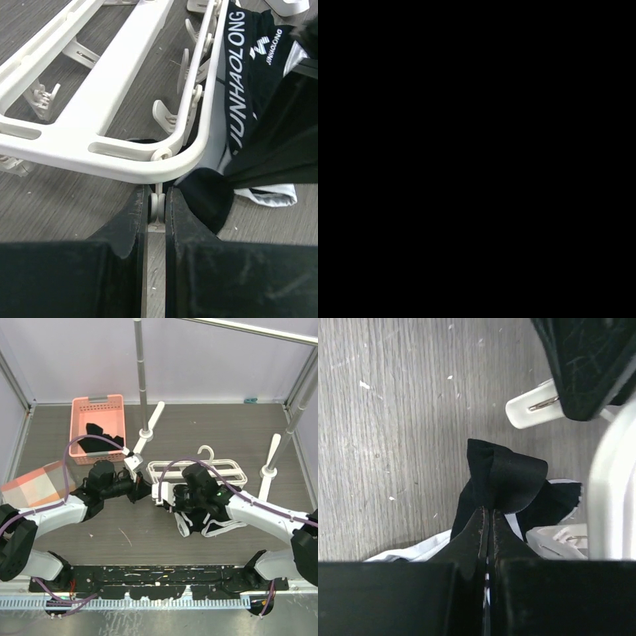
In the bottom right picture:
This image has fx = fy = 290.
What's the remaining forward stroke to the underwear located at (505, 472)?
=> 9 mm.
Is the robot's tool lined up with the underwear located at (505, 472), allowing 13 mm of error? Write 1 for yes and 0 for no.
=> 0
